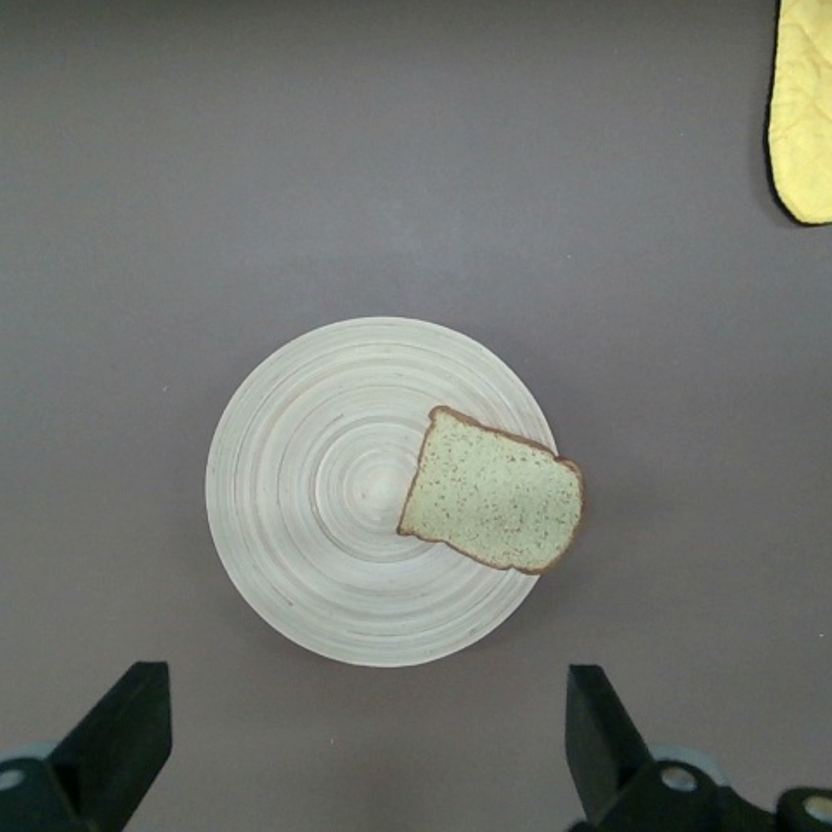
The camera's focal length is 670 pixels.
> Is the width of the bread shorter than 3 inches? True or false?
false
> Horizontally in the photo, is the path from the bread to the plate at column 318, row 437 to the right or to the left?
left
